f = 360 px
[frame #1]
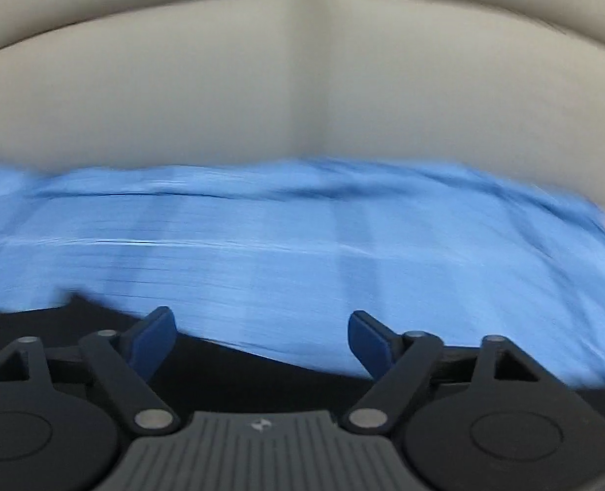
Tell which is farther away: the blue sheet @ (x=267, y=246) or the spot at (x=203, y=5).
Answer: the spot at (x=203, y=5)
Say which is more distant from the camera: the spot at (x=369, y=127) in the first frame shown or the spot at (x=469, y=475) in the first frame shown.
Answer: the spot at (x=369, y=127) in the first frame shown
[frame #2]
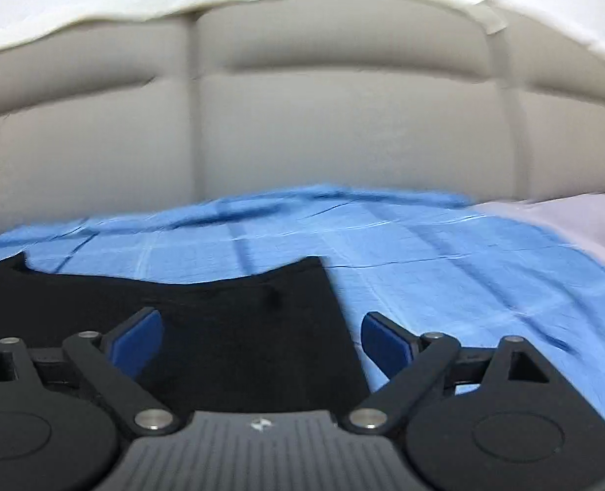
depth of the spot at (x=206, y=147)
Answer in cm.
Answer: 56.2cm
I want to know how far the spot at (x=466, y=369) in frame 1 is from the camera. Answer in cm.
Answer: 8.5cm
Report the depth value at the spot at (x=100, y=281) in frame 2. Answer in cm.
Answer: 28.7cm
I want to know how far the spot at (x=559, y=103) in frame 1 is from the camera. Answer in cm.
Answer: 36.5cm
